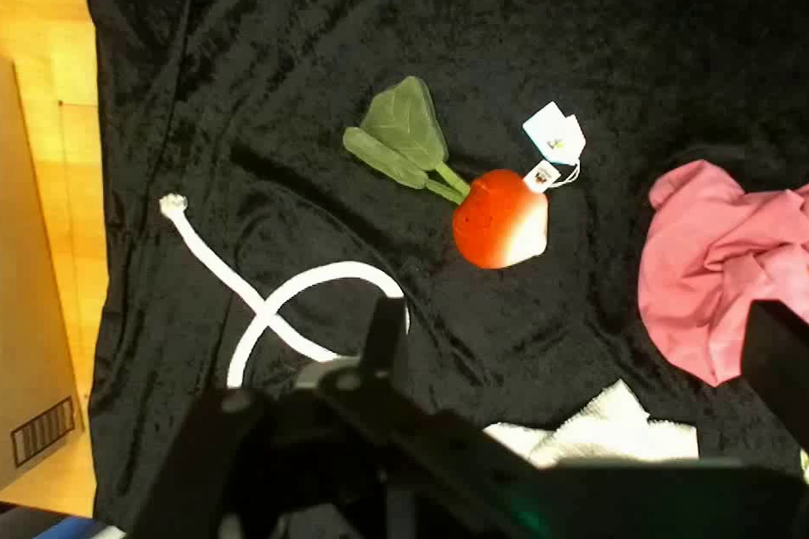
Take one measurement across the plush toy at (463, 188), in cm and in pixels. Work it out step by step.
Physical span ≈ 18.8 cm
Opposite edges: (371, 102), (536, 255)
Apparent span = √((536 - 371)² + (255 - 102)²) = 225 px
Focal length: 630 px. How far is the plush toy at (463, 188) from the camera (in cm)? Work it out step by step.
Distance = focal length × physical span / apparent span = 630 × 18.8 / 225 = 52.6 cm
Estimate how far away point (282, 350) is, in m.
0.62
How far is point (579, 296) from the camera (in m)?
0.56
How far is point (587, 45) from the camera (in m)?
0.52
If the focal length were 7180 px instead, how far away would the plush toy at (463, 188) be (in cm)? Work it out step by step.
Distance = focal length × physical span / apparent span = 7180 × 18.8 / 225 = 599.9 cm
